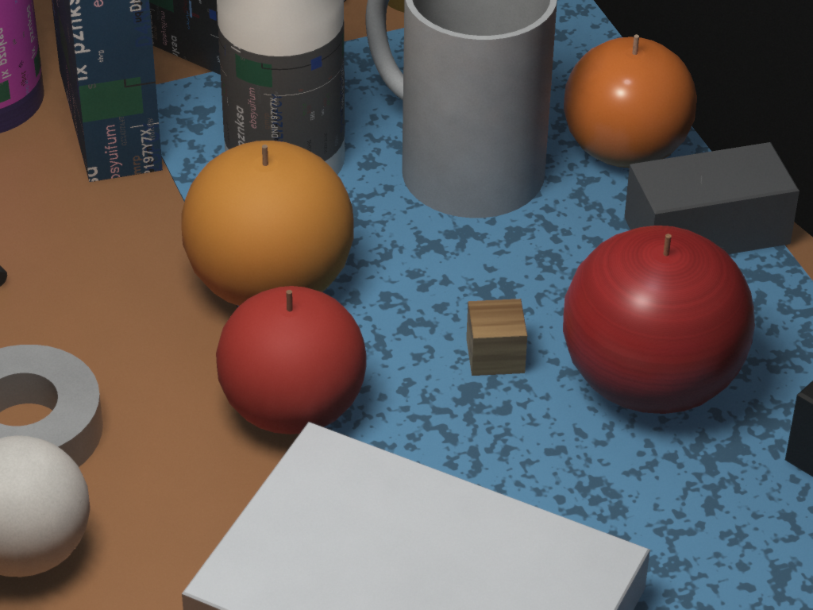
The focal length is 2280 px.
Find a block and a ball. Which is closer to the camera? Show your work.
Block: pixel (717, 196), depth ≈ 105.2 cm
Ball: pixel (39, 506), depth ≈ 89.2 cm
Compare the depths: 89.2 < 105.2
Answer: ball
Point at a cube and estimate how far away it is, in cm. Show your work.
Pixel: (496, 337)
Opposite edges: (494, 300), (498, 374)
Span in pixels = √((498 - 494)² + (374 - 300)²) = 74 px
Physical span ≈ 3.3 cm
Distance from the camera = focal length · physical span / span in pixels = 2280 · 3.3 / 74 = 101.7 cm
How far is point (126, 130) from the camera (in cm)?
109.3
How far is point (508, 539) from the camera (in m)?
0.910
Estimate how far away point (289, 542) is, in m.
0.907
